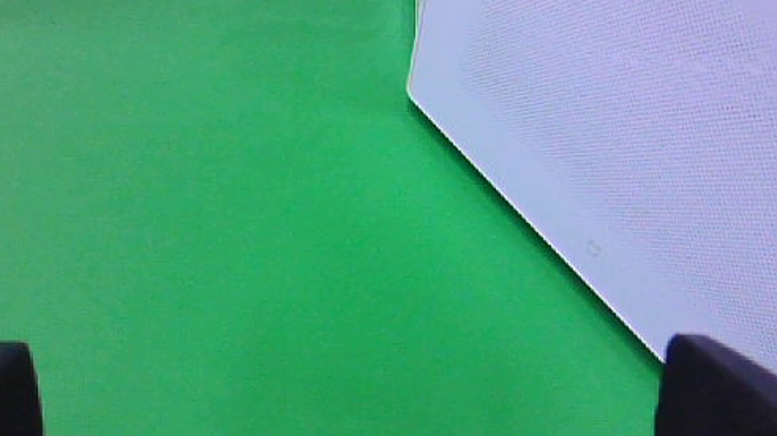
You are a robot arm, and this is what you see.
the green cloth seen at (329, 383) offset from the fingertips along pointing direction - 24.5 cm
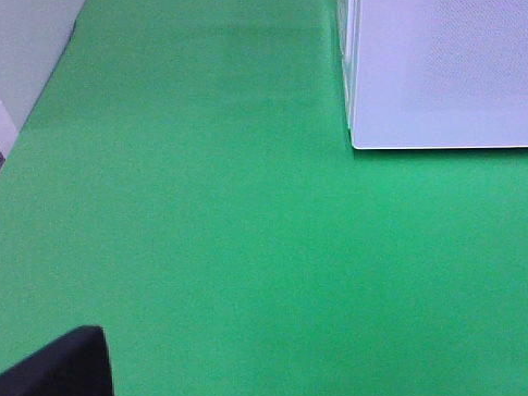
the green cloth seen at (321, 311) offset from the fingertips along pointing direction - 26.2 cm
